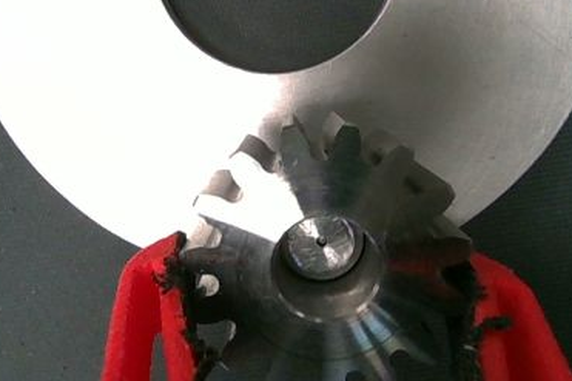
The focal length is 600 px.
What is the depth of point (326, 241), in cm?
8.9
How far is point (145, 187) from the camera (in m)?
0.129
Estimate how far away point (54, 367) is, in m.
0.140
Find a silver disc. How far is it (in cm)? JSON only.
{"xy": [472, 64], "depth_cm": 12.3}
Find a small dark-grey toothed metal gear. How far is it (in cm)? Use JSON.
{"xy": [326, 242], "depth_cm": 8.9}
